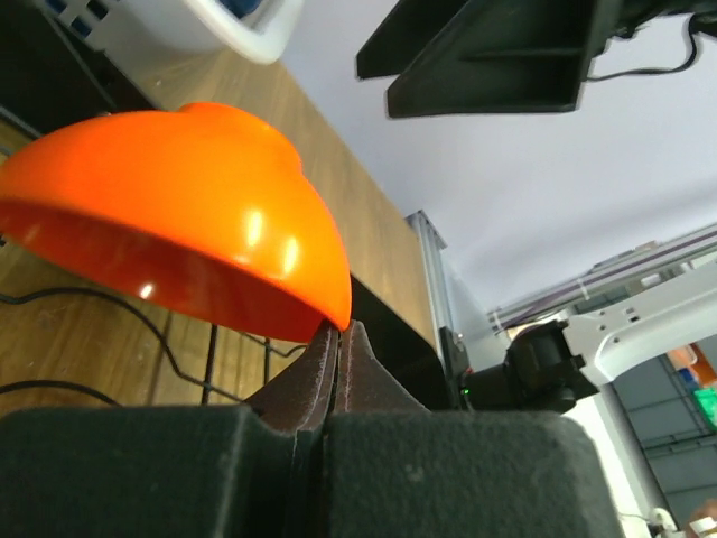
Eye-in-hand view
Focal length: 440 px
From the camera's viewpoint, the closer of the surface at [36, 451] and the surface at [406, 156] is the surface at [36, 451].
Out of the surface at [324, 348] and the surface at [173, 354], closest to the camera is the surface at [324, 348].
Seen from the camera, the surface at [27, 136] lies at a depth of 18.1 cm.
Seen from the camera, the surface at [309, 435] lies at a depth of 4.1 cm.
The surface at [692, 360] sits 201.0 cm from the camera.
